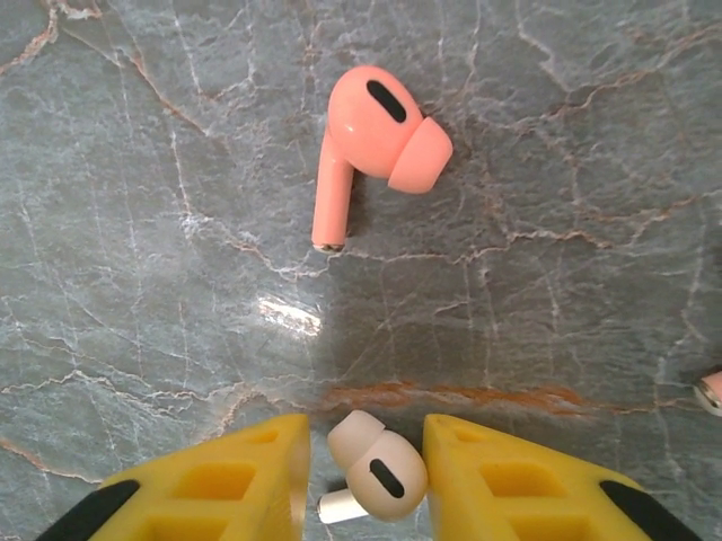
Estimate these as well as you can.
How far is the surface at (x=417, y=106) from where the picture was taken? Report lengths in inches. It's 2.9 inches away.
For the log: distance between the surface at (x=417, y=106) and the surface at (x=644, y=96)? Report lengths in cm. I get 3.4 centimeters.
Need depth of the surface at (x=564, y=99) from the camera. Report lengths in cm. Maybe 6.9 centimeters.
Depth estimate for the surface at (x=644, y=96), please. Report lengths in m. Around 0.066 meters.
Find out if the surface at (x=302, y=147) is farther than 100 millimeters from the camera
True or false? false
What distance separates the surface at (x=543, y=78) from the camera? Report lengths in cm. I'd estimate 7.0 centimeters.
